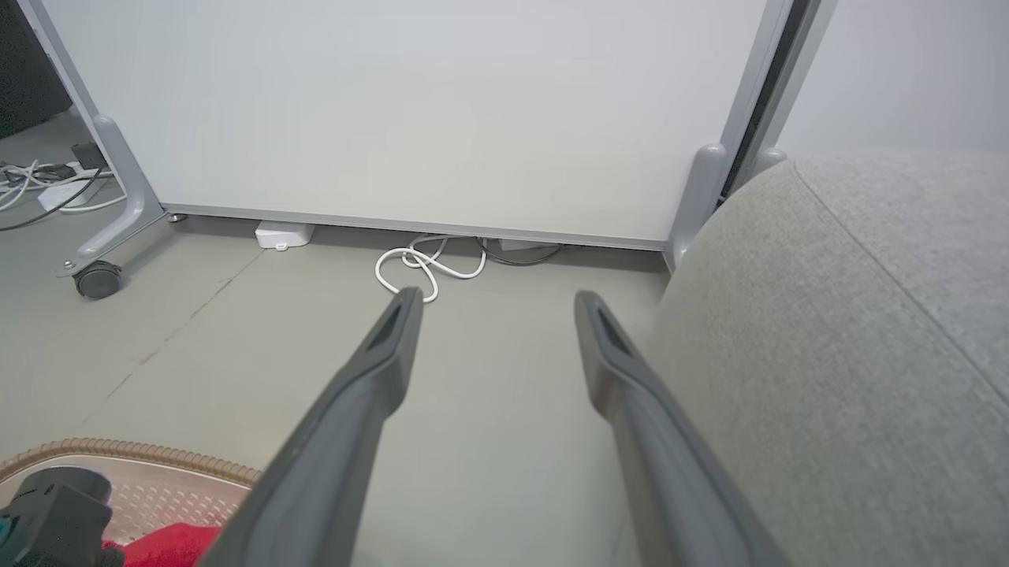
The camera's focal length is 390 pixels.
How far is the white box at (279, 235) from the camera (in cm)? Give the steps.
True size ≈ 9.9 cm
Edges: (255, 234), (310, 238)
Apparent size = √((310 - 255)² + (238 - 234)²) = 55 px
Distance = focal length × true size / apparent size = 390 × 9.9 / 55 = 70.2 cm
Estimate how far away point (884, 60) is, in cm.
42.4
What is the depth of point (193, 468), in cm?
27.3
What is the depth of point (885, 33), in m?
0.407
